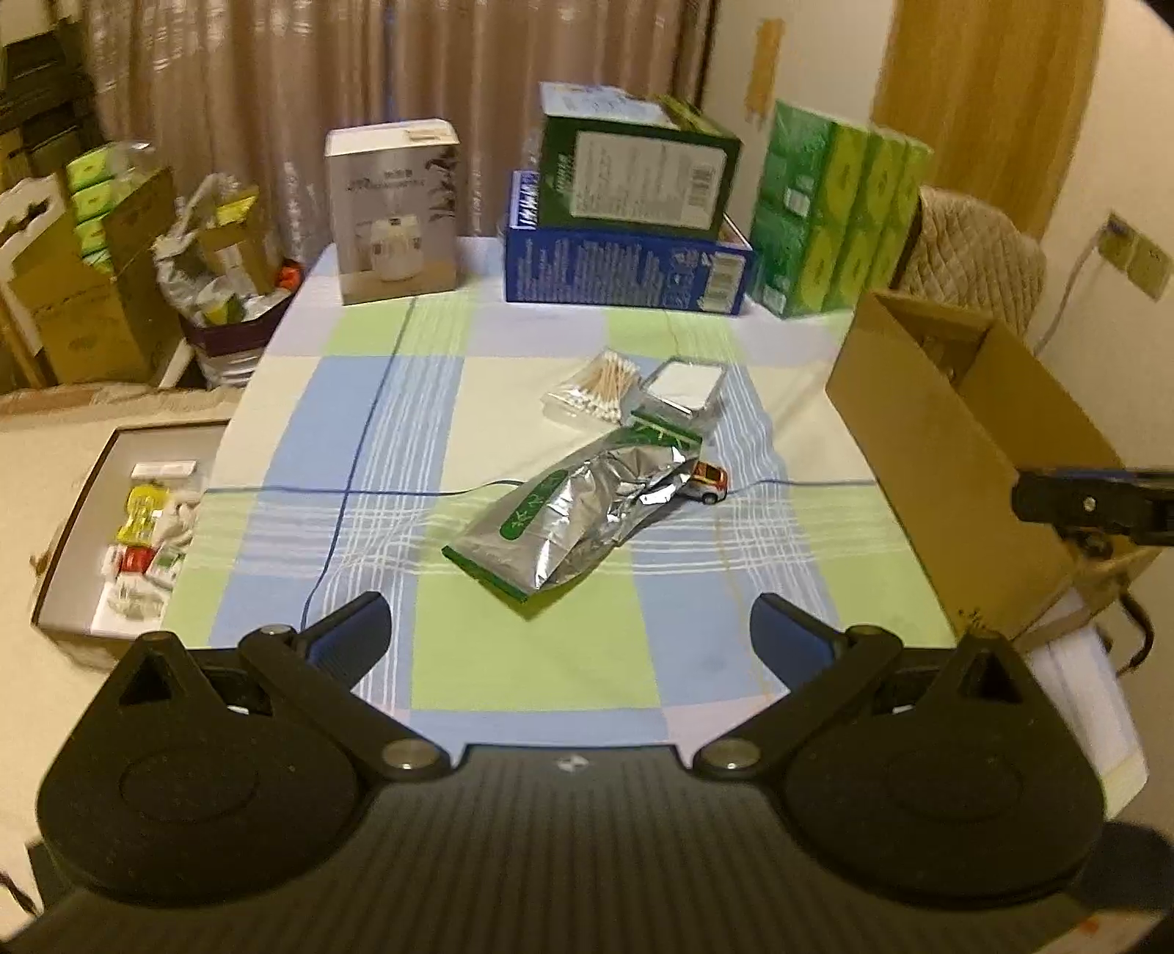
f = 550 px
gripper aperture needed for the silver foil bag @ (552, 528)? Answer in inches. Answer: Best guess: 3in.
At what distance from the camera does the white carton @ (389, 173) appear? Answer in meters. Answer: The white carton @ (389, 173) sits about 0.48m away.
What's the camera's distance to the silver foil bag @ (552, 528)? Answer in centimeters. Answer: It's 36cm away.
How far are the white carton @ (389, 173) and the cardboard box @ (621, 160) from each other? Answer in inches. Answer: Around 9in.
